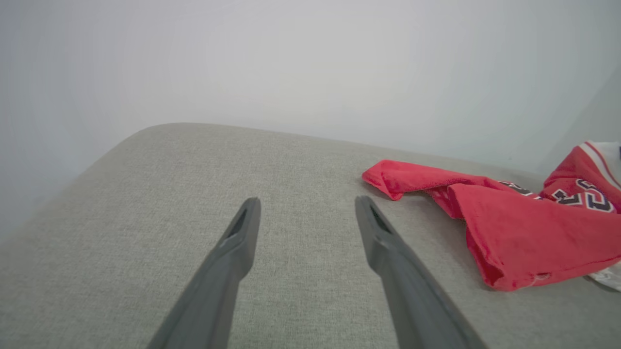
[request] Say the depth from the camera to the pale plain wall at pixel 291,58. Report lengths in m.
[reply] Maybe 0.500 m.
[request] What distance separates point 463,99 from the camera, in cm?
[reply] Depth: 57.0 cm.
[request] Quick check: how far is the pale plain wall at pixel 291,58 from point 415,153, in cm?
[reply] It comes to 31.3 cm.
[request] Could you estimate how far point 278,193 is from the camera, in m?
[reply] The camera is 0.288 m from point 278,193.
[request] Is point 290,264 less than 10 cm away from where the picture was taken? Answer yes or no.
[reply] no
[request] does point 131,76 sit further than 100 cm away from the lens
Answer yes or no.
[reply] no
